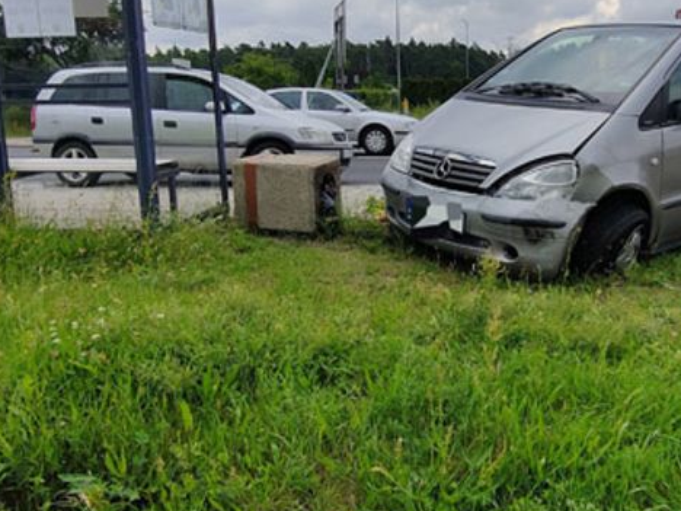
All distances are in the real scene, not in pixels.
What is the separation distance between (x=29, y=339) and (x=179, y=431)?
31.4 inches

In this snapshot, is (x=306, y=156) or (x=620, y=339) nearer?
(x=620, y=339)

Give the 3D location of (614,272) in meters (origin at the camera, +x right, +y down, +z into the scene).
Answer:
(1.77, 0.11, 4.41)

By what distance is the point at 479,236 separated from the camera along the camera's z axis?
434 cm

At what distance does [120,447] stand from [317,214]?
338 cm

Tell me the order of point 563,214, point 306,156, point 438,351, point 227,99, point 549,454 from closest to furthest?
point 549,454
point 438,351
point 563,214
point 306,156
point 227,99

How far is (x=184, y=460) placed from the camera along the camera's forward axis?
2499mm

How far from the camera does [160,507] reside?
2.44 metres

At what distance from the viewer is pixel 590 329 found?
10.5 feet

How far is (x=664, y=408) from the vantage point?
2.48m

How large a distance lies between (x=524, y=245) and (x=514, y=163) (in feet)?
1.61

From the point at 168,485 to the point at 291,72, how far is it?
4634cm

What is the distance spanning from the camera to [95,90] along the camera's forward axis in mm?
6542

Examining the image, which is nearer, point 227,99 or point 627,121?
point 627,121

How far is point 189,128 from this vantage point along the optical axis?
9.86 meters

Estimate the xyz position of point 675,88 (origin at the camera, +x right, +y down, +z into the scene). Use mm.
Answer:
(2255, -1122, 4493)

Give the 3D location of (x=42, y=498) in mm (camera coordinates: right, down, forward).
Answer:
(-920, 769, 2540)

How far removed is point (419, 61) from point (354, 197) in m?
53.2

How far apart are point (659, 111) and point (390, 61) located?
184 ft

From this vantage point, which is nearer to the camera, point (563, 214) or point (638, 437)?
point (638, 437)

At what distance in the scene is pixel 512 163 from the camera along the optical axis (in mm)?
4194

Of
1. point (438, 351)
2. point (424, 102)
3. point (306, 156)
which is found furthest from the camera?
point (424, 102)

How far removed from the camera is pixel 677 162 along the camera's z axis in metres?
4.49
